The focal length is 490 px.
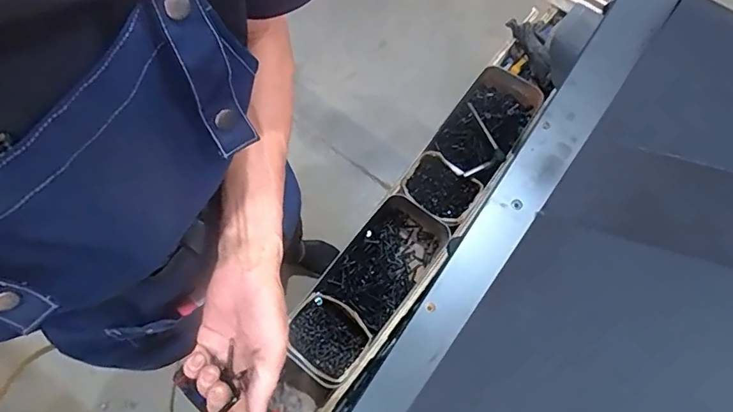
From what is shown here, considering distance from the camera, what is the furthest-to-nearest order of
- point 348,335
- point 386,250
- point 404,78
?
point 404,78 > point 386,250 > point 348,335

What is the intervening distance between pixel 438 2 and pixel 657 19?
3.917 feet

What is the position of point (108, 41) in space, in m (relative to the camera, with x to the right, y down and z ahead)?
(-0.129, -0.082, 0.246)

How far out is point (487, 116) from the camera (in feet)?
2.883

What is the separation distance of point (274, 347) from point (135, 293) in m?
0.146

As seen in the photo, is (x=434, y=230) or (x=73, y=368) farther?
(x=73, y=368)

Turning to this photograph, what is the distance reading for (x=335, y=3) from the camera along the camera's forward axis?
1.751 metres

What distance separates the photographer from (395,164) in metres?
1.485

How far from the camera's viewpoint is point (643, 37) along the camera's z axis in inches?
24.59

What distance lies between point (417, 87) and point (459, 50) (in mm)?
184

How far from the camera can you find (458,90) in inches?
63.34

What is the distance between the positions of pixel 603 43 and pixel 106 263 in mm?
610

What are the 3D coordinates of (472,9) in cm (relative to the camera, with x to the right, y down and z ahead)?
(35.9, -66.6, 166.6)

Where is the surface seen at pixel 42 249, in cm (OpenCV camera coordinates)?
(-18.9, 2.6, 28.8)

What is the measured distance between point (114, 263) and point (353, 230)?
1237 mm

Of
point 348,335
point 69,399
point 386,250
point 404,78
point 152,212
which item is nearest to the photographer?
point 152,212

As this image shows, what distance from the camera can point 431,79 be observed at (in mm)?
1649

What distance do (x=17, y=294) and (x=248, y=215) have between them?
0.622 feet

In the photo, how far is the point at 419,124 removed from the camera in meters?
1.633

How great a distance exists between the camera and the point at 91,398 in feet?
4.230

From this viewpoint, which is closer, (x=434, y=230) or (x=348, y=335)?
(x=348, y=335)

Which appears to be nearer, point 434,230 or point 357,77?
point 434,230

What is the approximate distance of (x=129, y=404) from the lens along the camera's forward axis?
1.284 m
